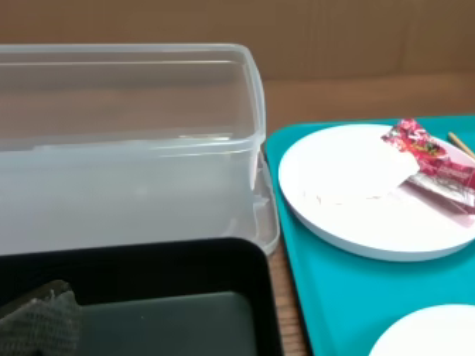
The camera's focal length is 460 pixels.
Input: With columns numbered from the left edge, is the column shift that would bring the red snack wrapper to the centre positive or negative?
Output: Negative.
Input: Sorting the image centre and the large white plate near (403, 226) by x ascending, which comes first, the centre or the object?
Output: The centre.
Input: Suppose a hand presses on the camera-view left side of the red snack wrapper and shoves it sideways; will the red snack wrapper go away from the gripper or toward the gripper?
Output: Away from the gripper.
